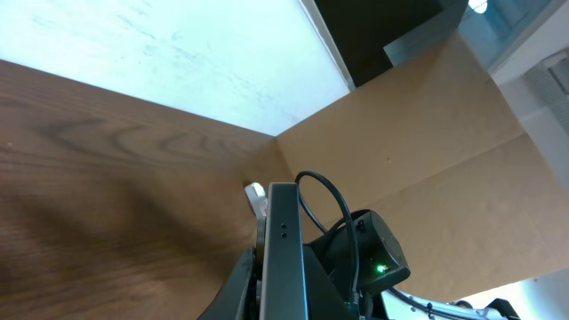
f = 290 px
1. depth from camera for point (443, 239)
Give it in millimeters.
960 mm
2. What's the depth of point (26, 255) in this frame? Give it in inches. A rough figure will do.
12 in
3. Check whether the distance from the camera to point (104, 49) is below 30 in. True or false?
true
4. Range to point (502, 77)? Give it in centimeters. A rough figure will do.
232 cm
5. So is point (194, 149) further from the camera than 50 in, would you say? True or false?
false
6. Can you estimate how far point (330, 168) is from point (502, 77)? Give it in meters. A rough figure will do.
2.10 m
